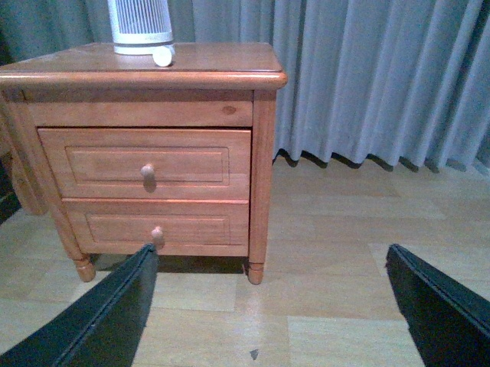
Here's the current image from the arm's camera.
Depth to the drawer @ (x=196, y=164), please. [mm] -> 571 mm
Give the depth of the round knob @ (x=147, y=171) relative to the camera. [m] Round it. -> 0.57 m
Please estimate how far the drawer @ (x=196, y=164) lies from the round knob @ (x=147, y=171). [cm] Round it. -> 9 cm
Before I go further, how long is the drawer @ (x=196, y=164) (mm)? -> 382 mm
